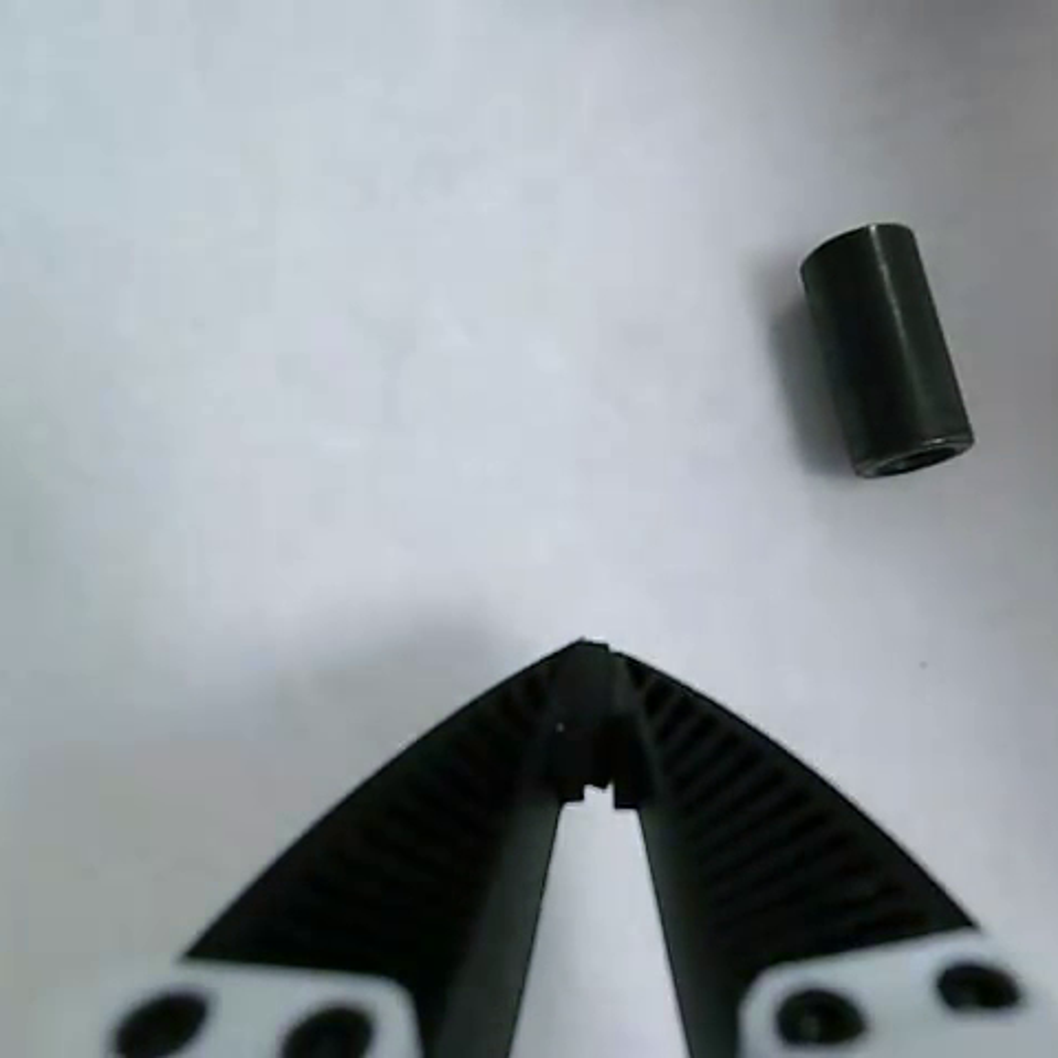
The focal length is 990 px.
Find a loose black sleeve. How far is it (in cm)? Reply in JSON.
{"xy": [884, 351], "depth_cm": 14.4}
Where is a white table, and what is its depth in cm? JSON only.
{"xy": [292, 331], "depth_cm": 16.5}
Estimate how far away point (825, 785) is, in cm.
10.4
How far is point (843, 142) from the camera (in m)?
0.166
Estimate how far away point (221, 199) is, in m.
0.171
